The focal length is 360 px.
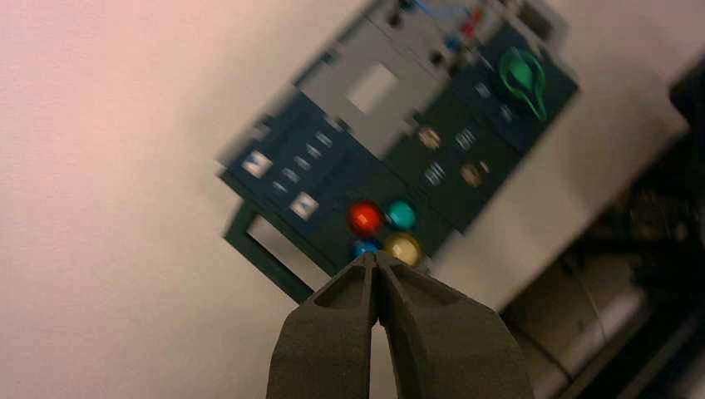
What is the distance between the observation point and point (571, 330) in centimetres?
52.6

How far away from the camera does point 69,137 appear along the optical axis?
1.300 feet

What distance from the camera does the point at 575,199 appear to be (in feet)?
1.465

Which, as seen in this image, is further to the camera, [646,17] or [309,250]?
[646,17]

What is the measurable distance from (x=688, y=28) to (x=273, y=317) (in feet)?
2.161

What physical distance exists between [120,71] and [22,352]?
32.0cm

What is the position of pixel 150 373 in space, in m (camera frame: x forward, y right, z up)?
(0.389, -0.220, -0.188)

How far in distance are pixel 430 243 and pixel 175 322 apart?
290 millimetres

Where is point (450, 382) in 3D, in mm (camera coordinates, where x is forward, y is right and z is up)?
(69, 19, -35)

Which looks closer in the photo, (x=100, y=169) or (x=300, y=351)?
(x=300, y=351)

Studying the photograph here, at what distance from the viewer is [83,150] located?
39.7 cm

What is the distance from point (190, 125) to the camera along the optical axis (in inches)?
16.19

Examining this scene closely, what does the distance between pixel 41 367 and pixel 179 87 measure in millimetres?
336

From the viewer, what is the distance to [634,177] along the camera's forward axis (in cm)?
45.7

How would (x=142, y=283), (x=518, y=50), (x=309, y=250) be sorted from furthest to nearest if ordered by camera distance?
(x=142, y=283) > (x=518, y=50) > (x=309, y=250)

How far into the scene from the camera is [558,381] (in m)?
0.493

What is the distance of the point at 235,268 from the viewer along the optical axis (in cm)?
40.6

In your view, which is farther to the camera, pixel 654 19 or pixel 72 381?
pixel 654 19

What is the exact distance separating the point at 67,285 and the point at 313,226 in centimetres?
28.7

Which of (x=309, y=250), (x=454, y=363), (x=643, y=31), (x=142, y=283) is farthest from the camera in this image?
(x=643, y=31)

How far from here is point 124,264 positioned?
394mm

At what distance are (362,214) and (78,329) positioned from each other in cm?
33.6

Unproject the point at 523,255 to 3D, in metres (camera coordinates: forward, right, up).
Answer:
(0.434, 0.207, -0.066)
